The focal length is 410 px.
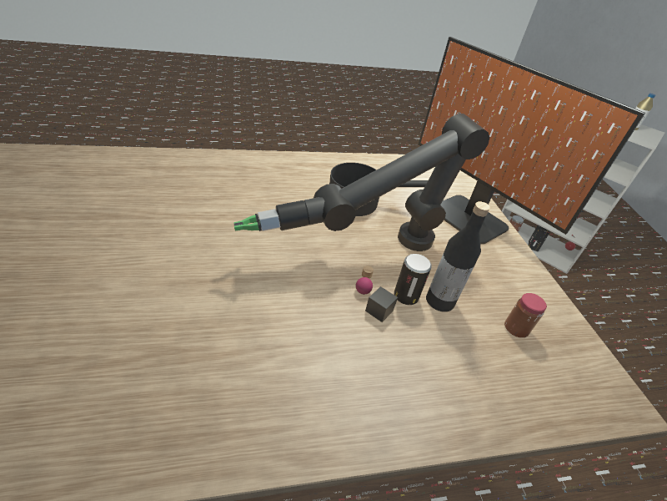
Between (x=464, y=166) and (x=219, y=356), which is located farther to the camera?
(x=464, y=166)

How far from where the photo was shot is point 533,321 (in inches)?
37.42

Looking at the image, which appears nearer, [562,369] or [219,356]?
[219,356]

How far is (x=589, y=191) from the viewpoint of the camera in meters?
1.031

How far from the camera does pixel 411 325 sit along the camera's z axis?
0.987 metres

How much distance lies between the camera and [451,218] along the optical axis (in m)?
1.329

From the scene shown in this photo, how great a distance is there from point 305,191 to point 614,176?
1866mm

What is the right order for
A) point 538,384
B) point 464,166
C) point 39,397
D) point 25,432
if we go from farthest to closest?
1. point 464,166
2. point 538,384
3. point 39,397
4. point 25,432

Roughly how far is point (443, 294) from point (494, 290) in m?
0.209

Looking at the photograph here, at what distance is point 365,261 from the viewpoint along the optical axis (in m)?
1.136

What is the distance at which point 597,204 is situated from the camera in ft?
7.989

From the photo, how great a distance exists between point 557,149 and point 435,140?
331mm

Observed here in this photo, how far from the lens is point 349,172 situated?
1368mm

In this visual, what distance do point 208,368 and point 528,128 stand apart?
0.996m

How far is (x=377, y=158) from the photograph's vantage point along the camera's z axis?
1589 millimetres

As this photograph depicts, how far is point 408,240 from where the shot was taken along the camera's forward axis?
1.182 m

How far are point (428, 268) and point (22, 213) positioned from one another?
3.558ft

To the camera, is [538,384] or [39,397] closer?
[39,397]

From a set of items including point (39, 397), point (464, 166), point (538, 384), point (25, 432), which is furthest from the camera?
point (464, 166)

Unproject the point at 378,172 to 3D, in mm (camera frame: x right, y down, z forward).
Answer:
(110, -189, 996)

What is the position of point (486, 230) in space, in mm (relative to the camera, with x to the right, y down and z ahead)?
(486, -62, 1301)

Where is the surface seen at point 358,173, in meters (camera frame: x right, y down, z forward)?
(0.082, -0.258, 1.371)

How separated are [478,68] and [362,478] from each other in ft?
3.504
